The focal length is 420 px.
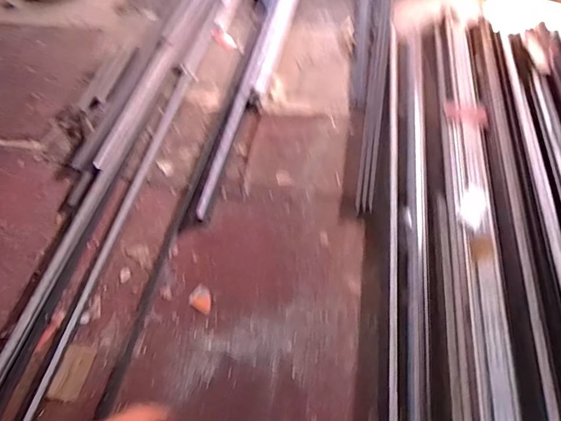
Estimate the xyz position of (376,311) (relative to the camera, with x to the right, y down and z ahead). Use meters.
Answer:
(0.386, 0.405, 1.699)

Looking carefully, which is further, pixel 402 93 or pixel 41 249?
pixel 402 93

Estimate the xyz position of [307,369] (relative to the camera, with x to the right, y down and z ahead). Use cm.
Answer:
(10.3, 60.4, 159.8)

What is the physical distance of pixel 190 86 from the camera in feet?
8.072

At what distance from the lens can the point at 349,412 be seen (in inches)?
59.44

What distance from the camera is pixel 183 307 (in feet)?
5.672

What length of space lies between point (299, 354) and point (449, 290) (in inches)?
25.59

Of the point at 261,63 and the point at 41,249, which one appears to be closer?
the point at 41,249

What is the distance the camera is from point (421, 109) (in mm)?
2327

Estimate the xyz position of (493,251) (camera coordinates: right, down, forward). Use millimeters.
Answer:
(893, 170, 1773)

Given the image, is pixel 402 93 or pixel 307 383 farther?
pixel 402 93

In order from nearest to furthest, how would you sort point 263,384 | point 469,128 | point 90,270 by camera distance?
point 263,384, point 90,270, point 469,128

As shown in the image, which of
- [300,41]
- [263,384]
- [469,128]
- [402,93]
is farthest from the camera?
[300,41]

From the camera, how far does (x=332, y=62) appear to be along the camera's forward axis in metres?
2.643

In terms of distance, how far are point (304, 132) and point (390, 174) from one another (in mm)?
522

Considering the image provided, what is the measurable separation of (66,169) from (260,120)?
1.034 m

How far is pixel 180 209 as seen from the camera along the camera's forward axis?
6.464 feet

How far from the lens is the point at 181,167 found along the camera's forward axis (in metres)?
2.162

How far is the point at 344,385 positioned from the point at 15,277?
1.464 meters

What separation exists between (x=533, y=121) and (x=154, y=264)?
7.035 ft

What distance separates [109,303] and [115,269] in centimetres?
15.2

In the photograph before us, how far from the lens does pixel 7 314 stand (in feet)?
5.646

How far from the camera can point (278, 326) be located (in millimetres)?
1696
